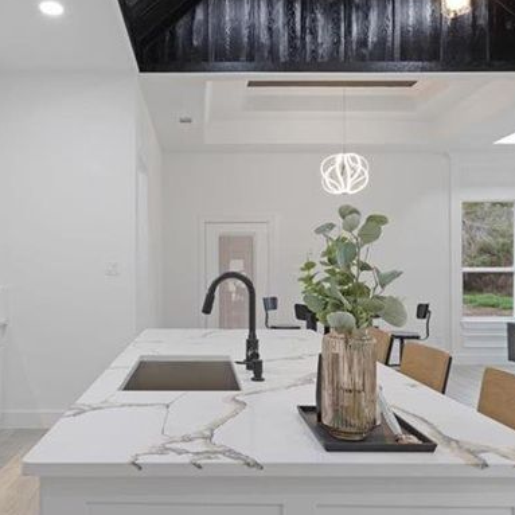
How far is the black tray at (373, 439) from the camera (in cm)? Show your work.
Opposite edges: (308, 427), (434, 442)
Actual size: about 27.6 cm
Size in the image = sqrt((434 - 308)^2 + (442 - 427)^2) = 127 px
Focal length: about 580 px
Depth = focal length * actual size / size in the image = 580 * 27.6 / 127 = 126.0 cm
